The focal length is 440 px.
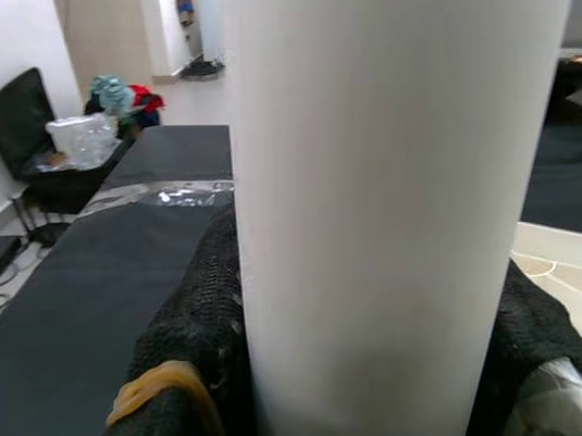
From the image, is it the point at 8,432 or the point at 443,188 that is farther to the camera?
the point at 8,432

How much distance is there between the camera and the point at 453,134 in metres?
0.051

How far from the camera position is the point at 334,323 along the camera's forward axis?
5.3 centimetres

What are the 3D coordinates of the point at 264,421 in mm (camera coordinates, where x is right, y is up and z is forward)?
(-4, -28, 63)

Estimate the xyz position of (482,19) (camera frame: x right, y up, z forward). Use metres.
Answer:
(0.021, 0.022, 0.046)

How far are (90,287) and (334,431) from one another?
356 millimetres

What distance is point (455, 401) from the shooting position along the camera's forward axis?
2.29 inches

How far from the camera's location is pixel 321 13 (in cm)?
4.7

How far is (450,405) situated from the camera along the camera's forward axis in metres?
0.058

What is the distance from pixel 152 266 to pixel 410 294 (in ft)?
1.196

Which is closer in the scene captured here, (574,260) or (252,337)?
(252,337)

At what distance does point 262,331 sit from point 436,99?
0.036m

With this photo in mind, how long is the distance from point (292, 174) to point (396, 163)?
13 mm

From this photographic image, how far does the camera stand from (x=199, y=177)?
53.1 centimetres

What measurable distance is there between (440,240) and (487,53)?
2.3cm

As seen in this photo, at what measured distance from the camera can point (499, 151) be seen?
0.054 m

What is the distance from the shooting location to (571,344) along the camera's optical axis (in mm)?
58

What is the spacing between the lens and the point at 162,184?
0.519 meters

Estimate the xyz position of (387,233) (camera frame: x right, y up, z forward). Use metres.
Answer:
(0.012, -0.002, 0.054)

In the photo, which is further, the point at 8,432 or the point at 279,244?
the point at 8,432
